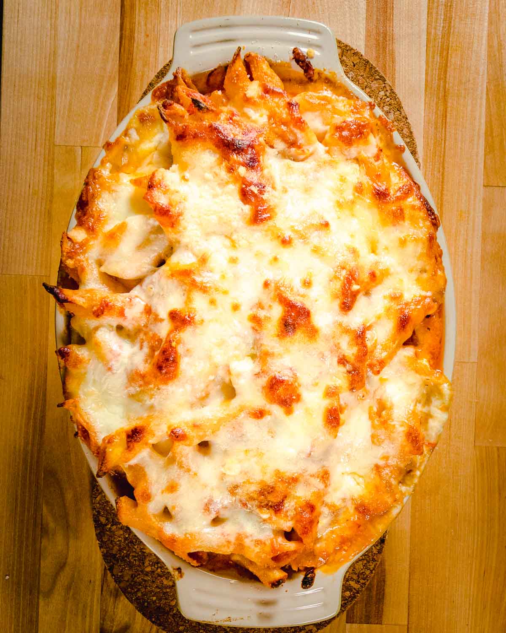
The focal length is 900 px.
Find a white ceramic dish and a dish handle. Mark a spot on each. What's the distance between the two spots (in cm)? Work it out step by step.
White ceramic dish: pixel (193, 579), depth ≈ 47.6 cm
Dish handle: pixel (258, 600), depth ≈ 48.0 cm
Difference across the image ≈ 3.7 cm
Depth difference = 48.0 - 47.6 = 0.4 cm
Total distance = √(difference across the image² + depth difference²) = √(3.7² + 0.4²) = 3.7 cm
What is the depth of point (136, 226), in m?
0.446
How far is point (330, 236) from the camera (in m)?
0.442
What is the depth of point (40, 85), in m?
0.550
